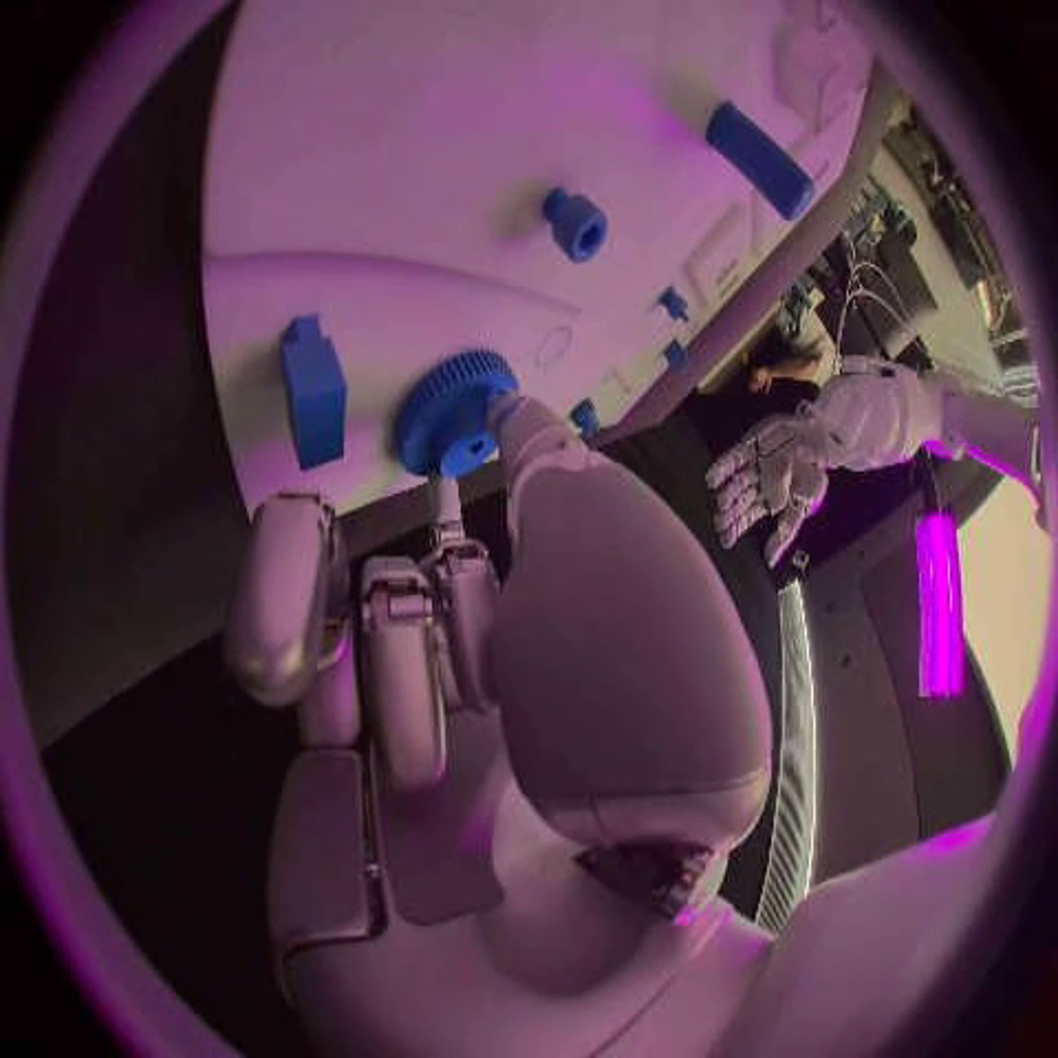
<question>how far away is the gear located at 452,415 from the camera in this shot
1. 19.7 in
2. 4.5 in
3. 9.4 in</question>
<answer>2.</answer>
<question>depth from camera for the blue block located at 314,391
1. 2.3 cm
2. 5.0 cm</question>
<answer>2.</answer>
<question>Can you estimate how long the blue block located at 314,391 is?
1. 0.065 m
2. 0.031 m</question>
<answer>2.</answer>
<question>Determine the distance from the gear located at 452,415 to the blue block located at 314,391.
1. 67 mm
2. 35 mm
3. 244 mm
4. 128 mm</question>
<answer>1.</answer>
